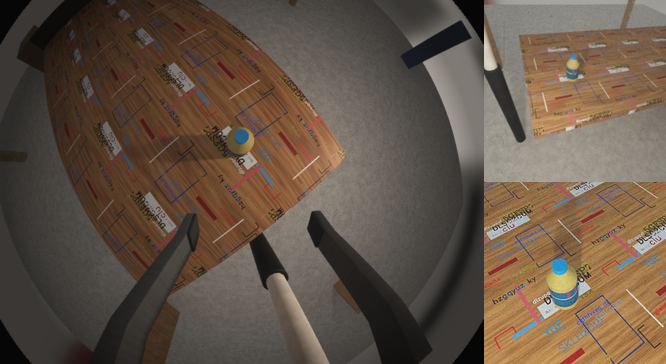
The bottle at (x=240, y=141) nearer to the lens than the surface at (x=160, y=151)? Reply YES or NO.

YES.

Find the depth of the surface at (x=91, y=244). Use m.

From the lens, the surface at (x=91, y=244) is about 1.22m away.

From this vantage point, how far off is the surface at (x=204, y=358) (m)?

The depth of the surface at (x=204, y=358) is 1.38m.

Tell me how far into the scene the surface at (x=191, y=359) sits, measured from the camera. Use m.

The surface at (x=191, y=359) is at a depth of 1.36m.

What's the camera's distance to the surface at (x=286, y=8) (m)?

The distance between the lens and the surface at (x=286, y=8) is 1.25m.

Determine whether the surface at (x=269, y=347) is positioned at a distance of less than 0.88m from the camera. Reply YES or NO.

NO.

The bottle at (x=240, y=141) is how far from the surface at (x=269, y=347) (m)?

As the crow flies, the surface at (x=269, y=347) to the bottle at (x=240, y=141) is 2.42m.

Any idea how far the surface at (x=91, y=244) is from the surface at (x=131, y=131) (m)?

As the crow flies, the surface at (x=91, y=244) to the surface at (x=131, y=131) is 1.62m.

